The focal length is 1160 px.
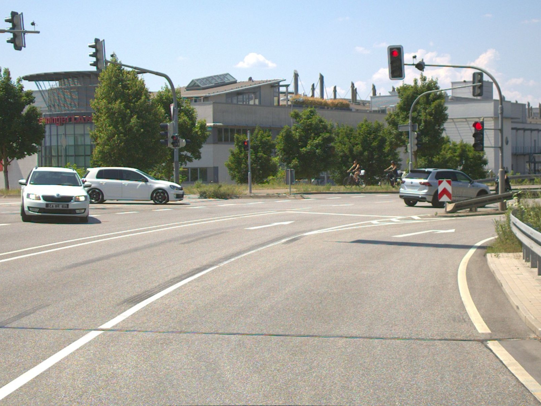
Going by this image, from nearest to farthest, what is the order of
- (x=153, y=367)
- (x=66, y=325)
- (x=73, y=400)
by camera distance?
(x=73, y=400) → (x=153, y=367) → (x=66, y=325)

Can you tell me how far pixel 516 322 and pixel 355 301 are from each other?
249 centimetres

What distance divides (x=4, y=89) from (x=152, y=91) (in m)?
10.2

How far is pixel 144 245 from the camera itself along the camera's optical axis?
2360 cm

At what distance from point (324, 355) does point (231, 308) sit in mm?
3473

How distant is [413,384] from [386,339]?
241 cm

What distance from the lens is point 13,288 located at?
15242 mm

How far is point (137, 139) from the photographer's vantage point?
7162 cm

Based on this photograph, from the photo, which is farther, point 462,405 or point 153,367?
point 153,367

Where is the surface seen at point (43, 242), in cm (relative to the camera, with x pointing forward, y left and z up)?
(2360, 464, -80)

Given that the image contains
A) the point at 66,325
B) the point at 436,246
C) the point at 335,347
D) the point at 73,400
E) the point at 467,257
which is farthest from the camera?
the point at 436,246

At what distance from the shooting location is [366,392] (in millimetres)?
8370

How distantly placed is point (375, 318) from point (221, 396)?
487 centimetres

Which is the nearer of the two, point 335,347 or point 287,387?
point 287,387

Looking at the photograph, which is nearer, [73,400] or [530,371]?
[73,400]

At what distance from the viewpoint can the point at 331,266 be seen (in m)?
19.5

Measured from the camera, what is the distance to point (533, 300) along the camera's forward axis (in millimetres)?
13927

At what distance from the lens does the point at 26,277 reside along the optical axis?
16.7m

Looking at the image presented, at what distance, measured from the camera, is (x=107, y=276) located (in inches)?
673

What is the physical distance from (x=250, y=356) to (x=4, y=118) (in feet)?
221

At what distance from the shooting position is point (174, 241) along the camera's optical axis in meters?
24.9

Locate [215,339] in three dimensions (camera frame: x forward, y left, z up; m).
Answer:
(10.99, 0.52, -1.28)

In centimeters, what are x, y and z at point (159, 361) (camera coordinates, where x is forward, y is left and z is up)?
(963, 93, -131)
